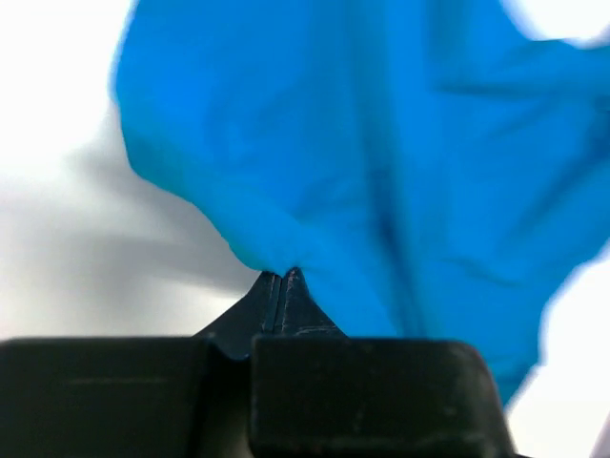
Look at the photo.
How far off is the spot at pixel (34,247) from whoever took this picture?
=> 209 millimeters
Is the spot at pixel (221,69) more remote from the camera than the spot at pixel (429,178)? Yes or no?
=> no
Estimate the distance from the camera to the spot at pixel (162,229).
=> 236 millimeters
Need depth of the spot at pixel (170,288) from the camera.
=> 248 millimeters
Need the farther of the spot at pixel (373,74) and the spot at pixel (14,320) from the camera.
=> the spot at pixel (373,74)
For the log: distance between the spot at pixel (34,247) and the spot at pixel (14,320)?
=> 45 millimeters
